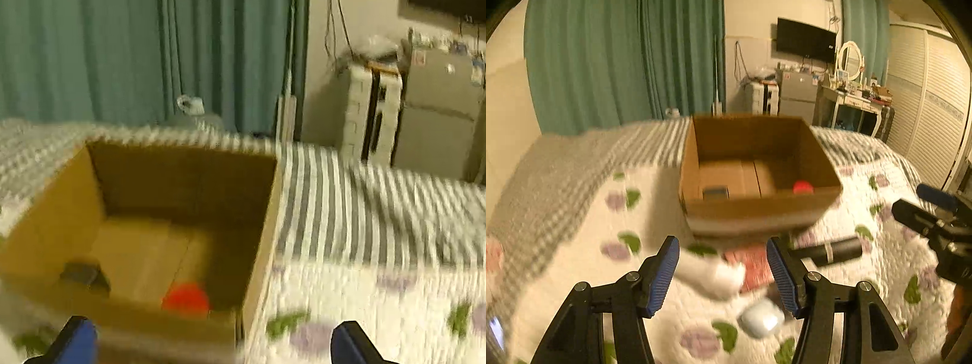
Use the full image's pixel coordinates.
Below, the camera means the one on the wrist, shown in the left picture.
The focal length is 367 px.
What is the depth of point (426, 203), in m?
0.481
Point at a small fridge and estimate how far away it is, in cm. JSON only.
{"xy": [441, 111], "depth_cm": 148.8}
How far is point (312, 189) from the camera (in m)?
0.484
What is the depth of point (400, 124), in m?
1.597
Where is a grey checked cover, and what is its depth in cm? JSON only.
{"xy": [394, 206], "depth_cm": 43.2}
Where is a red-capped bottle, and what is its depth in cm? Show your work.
Position in the image: (186, 299)
Edge pixels: (164, 298), (207, 298)
Span in pixels = 207 - 164 = 43 px
Actual span ≈ 3.4 cm
Depth = focal length × actual span / span in pixels = 367 × 3.4 / 43 = 29.0 cm
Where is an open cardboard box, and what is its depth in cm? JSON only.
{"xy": [132, 313], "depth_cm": 24.7}
